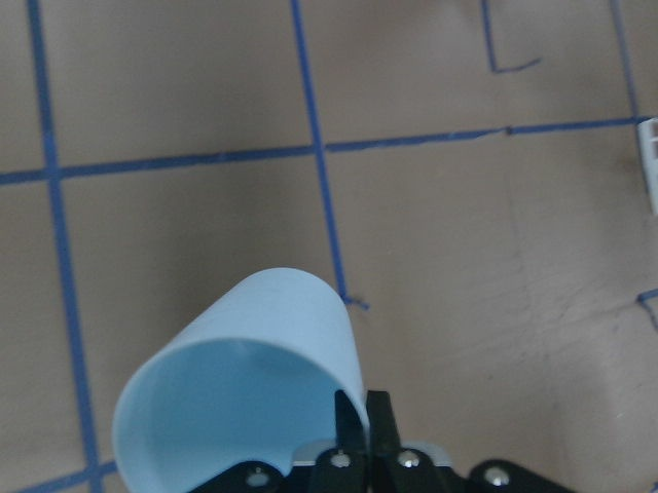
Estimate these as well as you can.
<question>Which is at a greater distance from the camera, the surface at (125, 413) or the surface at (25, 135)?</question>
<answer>The surface at (25, 135)</answer>
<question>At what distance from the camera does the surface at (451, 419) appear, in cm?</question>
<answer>Around 50.8 cm</answer>
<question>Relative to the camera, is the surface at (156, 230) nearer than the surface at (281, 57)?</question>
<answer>Yes</answer>
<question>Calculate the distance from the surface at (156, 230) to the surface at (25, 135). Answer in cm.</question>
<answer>Around 12.4 cm</answer>
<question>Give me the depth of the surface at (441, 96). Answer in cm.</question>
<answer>Around 55.1 cm</answer>
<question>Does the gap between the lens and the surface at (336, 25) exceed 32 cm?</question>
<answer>Yes</answer>
